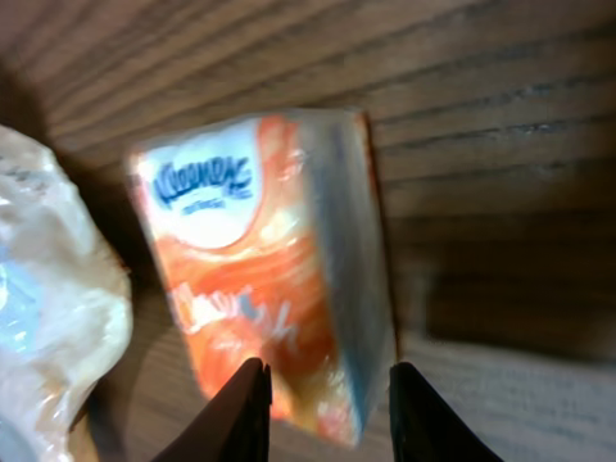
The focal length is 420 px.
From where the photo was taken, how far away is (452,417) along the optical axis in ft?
0.218

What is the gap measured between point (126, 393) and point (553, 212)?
20.6cm

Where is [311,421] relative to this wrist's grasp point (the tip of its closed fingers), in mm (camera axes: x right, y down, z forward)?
(-6, 9, 0)

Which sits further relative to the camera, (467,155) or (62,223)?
(62,223)

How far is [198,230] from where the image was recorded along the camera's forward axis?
9.2cm

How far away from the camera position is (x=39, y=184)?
156mm

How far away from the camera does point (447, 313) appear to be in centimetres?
9.7

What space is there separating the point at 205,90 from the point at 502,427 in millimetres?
117

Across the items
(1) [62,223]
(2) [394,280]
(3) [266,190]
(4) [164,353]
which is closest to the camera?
(3) [266,190]

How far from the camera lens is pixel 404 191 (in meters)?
0.093

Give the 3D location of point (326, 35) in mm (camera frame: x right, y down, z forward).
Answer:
(4, -43, 91)

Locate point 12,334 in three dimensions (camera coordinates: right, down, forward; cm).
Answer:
(-10.4, 3.6, 15.5)

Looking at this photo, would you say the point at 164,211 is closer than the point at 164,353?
Yes

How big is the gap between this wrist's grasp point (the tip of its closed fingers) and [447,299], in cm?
3.1

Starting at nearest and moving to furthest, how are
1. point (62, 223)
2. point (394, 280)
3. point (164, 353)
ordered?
point (394, 280), point (62, 223), point (164, 353)

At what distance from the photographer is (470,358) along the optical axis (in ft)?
0.321

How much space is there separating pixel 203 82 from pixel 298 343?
0.074 m

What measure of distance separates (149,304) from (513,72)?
0.150m

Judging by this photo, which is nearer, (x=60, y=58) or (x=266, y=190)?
(x=266, y=190)

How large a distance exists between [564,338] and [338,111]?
69 millimetres

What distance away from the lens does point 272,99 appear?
105mm

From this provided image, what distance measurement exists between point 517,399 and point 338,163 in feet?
0.228

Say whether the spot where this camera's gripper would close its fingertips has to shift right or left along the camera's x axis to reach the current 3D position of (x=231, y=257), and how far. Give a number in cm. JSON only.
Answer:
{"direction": "left", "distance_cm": 2.3}

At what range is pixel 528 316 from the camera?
0.086 meters

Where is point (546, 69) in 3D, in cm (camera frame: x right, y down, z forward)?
(4.2, -2.9, 7.1)

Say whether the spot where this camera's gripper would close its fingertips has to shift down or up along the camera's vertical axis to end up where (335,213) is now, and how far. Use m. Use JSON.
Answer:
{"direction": "up", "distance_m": 0.038}

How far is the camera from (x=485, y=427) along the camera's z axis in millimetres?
102
